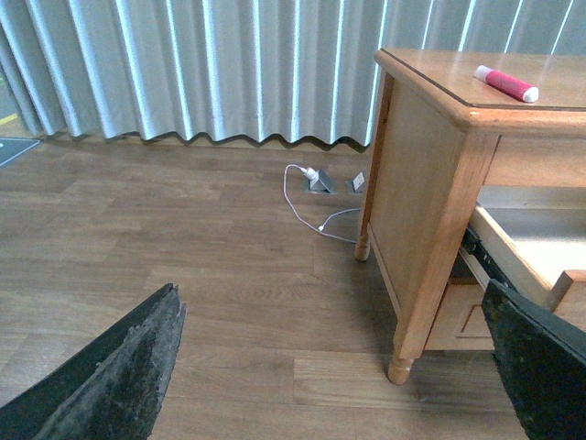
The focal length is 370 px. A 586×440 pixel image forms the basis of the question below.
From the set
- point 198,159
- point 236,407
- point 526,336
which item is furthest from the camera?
point 198,159

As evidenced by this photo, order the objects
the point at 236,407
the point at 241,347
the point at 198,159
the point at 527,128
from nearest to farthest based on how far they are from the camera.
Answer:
1. the point at 527,128
2. the point at 236,407
3. the point at 241,347
4. the point at 198,159

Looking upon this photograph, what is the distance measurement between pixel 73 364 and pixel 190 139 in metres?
1.65

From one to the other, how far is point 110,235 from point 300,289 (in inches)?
22.69

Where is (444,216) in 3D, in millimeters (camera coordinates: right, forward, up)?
(186, 446, 10)

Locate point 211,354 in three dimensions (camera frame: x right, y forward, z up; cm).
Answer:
(-15.9, 71.9, -25.4)

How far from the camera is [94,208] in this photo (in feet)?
3.77

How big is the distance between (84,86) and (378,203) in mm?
1328

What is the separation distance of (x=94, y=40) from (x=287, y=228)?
1042 mm

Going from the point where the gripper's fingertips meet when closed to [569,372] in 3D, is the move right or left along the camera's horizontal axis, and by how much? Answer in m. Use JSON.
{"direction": "right", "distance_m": 0.045}

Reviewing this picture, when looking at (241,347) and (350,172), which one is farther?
(350,172)

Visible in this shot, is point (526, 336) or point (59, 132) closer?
point (526, 336)

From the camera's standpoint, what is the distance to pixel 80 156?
4.850ft

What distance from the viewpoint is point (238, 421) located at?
0.61 metres

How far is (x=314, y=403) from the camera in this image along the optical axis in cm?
63.8

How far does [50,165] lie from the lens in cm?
140.5

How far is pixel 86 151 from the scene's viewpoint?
1.52 metres

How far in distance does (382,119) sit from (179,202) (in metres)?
0.74

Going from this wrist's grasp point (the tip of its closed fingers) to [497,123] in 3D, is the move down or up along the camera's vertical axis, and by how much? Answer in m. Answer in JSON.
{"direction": "up", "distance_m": 0.124}

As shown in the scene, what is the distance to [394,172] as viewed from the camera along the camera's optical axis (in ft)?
2.19

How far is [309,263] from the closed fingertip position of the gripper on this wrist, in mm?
871

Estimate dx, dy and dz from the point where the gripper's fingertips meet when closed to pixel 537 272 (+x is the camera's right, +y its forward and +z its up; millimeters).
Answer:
(227, 247, -24)

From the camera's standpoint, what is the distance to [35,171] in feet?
4.45

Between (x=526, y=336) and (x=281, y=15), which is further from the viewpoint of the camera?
(x=281, y=15)

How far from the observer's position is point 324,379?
680 mm

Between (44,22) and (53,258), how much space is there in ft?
3.07

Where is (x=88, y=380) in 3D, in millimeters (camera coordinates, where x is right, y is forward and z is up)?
(-36, 64, -28)
